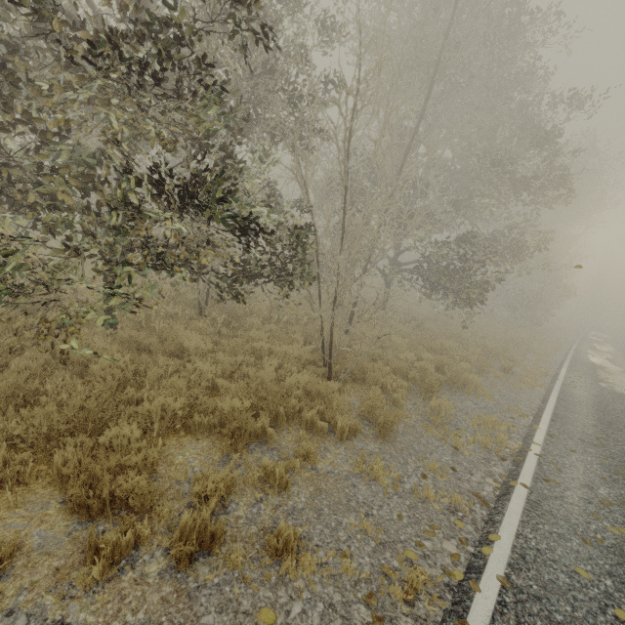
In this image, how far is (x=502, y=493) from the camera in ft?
16.5

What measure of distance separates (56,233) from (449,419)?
8520mm

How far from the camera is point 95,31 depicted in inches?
140

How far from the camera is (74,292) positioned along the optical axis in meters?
4.07

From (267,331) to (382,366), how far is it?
3.78 m

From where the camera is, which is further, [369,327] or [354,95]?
[369,327]

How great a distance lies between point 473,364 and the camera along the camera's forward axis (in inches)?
480

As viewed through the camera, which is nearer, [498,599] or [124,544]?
[124,544]

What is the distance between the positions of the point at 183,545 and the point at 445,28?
18.4m

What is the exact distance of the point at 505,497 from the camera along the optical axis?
193 inches

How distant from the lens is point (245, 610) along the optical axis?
9.05 ft

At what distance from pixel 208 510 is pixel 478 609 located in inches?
111

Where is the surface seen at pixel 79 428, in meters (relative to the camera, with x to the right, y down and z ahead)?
(-3.17, 1.58, 4.25)

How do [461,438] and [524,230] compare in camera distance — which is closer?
[461,438]

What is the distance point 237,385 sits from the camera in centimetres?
558

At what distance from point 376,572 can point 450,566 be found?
0.94 metres

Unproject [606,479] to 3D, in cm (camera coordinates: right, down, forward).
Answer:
(553, 313, 587)

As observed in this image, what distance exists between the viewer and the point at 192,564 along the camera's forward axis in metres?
3.02

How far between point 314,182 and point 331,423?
699 inches

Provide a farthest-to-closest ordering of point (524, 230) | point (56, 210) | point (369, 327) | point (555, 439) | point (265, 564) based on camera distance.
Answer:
point (524, 230), point (369, 327), point (555, 439), point (56, 210), point (265, 564)

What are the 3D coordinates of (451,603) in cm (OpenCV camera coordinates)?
(142, 296, 318)

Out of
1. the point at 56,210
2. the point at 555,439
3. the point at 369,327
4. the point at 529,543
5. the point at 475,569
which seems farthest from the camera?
the point at 369,327

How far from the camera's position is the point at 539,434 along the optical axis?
7340 mm
